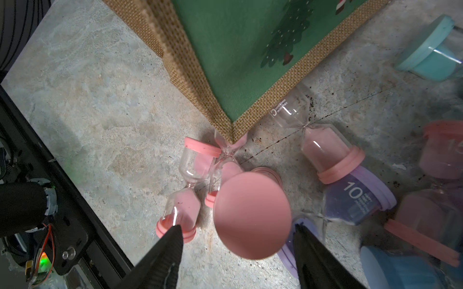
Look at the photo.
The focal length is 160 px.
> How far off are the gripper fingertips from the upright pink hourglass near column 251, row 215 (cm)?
1.7 centimeters
